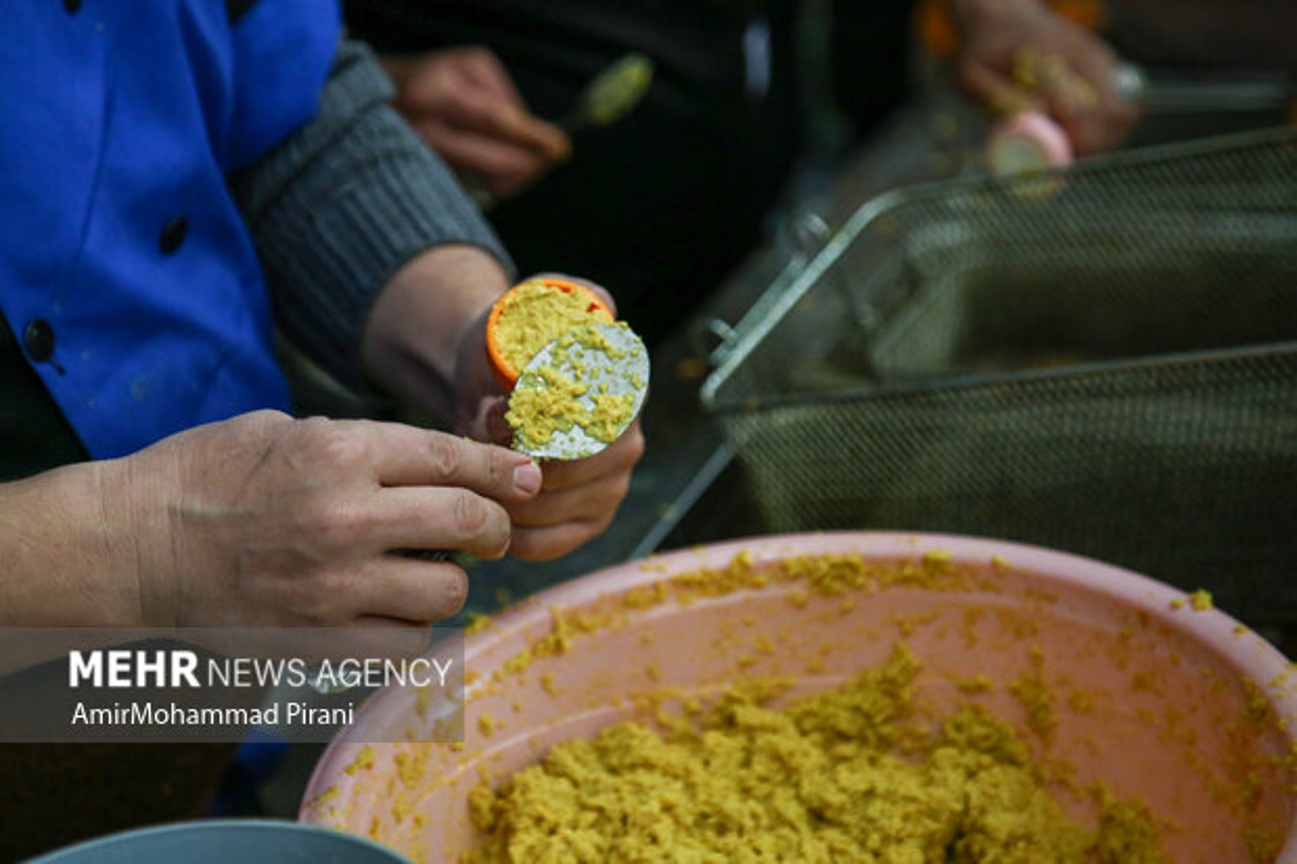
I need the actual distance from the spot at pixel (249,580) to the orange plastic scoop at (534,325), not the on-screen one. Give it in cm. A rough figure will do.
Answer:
Around 16 centimetres.
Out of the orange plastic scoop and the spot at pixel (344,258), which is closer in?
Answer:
The orange plastic scoop.
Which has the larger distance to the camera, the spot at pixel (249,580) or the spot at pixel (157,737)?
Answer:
The spot at pixel (157,737).
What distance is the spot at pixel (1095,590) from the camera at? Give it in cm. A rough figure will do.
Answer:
Around 77 centimetres.
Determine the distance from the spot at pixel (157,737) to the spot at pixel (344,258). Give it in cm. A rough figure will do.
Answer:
Around 24 centimetres.
